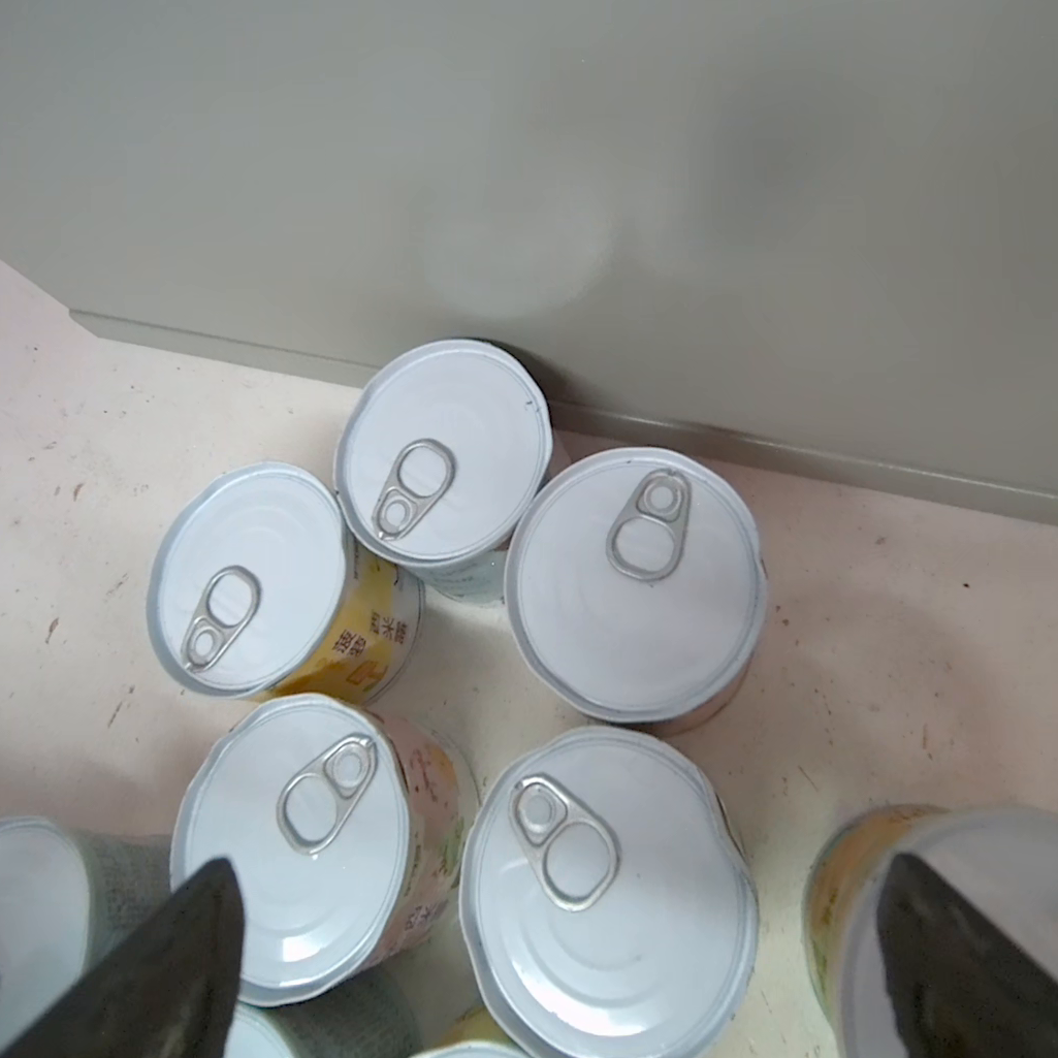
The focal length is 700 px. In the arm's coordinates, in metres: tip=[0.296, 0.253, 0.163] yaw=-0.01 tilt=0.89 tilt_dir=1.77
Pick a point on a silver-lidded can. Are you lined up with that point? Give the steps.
Silver-lidded can: pixel (606, 902)
Spot straight below the gripper: (630, 856)
Error right in the picture ≈ -0.007 m
Error up in the picture ≈ -0.010 m
Picture right, in the arm's axes = (cos(yaw), sin(yaw)) = (cos(-0.01), sin(-0.01)) = (1.000, -0.010)
Picture up, in the arm's axes = (-sin(yaw), cos(yaw)) = (0.010, 1.000)
Move = error right * picture right + error up * picture up = -0.007 * (1.000, -0.010) + (-0.010) * (0.010, 1.000) = (-0.007, -0.010) m
Goal = tip + move = (0.296, 0.253) + (-0.007, -0.010) = (0.289, 0.243) m
Length of the move = sqrt((-0.007)^2 + (-0.010)^2) = 0.012 m
Lined up (within 0.02 m)? 0.012 < 0.02, so yes
